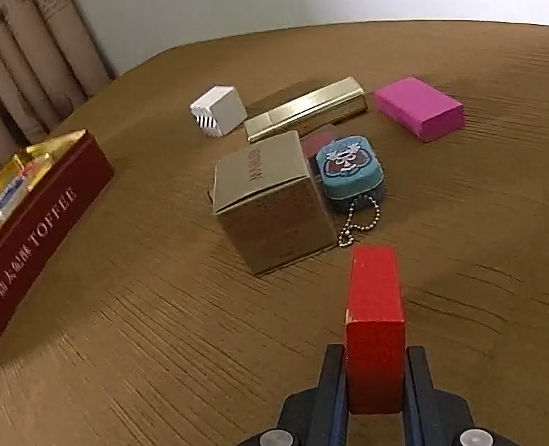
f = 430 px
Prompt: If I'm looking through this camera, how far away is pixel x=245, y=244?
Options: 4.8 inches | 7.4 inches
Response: 7.4 inches

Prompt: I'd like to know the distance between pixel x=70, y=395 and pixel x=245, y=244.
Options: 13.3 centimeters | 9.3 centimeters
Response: 13.3 centimeters

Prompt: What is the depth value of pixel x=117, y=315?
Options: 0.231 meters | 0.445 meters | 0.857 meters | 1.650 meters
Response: 0.231 meters

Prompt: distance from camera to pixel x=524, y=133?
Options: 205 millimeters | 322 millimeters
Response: 205 millimeters

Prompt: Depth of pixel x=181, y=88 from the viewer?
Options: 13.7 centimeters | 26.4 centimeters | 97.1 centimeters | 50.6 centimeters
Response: 50.6 centimeters

